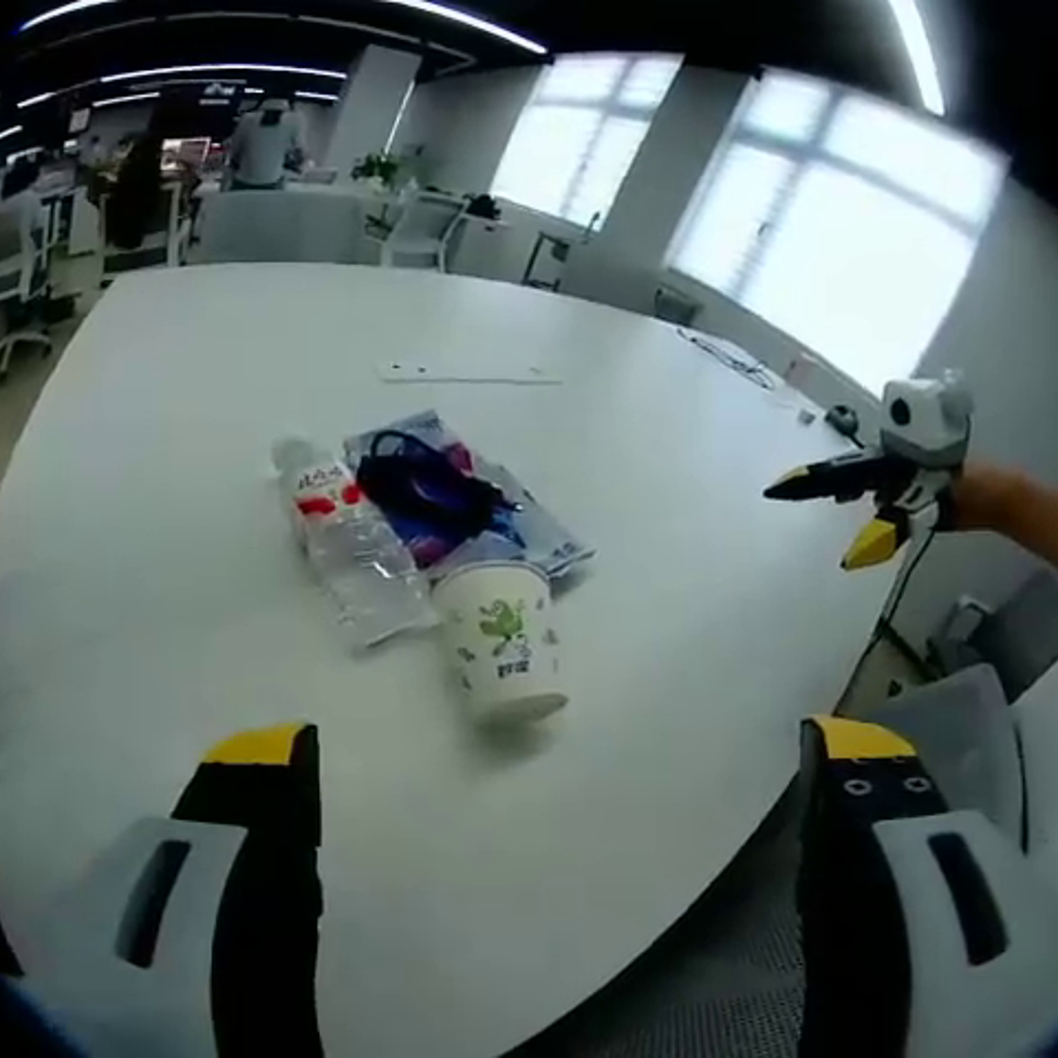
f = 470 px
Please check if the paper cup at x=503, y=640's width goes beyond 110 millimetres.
no
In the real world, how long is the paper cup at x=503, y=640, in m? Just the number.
0.091
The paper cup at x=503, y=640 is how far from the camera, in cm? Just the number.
23.6
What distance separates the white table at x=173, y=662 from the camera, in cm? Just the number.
18.8
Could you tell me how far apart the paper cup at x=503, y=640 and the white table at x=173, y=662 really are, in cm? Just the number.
19.9
